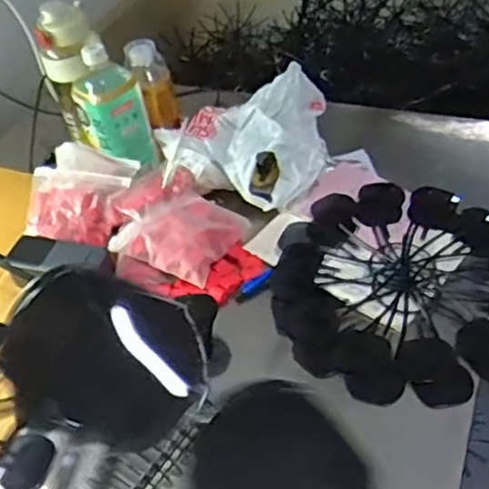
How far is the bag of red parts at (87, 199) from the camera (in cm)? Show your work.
Opposite edges: (29, 203), (127, 218)
Real size ≈ 13.6 cm
Size in pixels = √((127 - 29)² + (218 - 203)²) = 99 px
Focal length ≈ 670 px
Distance from the camera = focal length · real size / size in pixels = 670 · 13.6 / 99 = 92.0 cm
